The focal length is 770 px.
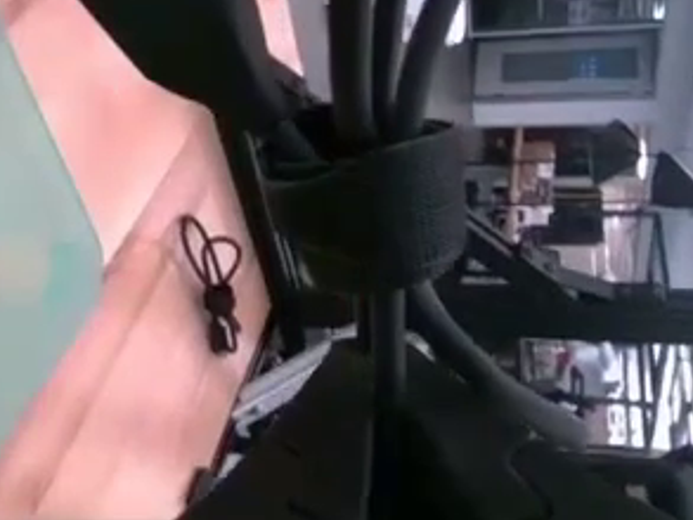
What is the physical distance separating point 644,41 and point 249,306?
13.504 ft

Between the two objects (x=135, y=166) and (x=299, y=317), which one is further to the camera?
(x=299, y=317)

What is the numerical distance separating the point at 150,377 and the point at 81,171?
0.444 ft

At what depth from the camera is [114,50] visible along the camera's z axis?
0.396 m

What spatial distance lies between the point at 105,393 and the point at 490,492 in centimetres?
36.4

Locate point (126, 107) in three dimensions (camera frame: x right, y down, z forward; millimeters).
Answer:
(-120, -83, 408)

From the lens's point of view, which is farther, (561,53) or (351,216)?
(561,53)

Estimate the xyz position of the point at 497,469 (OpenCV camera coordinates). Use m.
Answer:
(0.013, 0.019, 0.070)

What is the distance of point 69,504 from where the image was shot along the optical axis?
370 millimetres

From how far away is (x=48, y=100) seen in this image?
34.4cm

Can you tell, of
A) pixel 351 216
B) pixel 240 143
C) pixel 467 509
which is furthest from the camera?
pixel 240 143

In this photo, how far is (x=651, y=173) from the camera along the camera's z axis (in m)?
4.034

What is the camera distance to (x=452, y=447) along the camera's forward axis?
0.074 meters

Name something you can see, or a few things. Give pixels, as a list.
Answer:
- band (370, 204)

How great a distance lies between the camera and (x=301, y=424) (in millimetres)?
78

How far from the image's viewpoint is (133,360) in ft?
1.398

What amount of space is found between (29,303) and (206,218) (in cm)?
19.2

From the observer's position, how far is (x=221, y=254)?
53.4cm
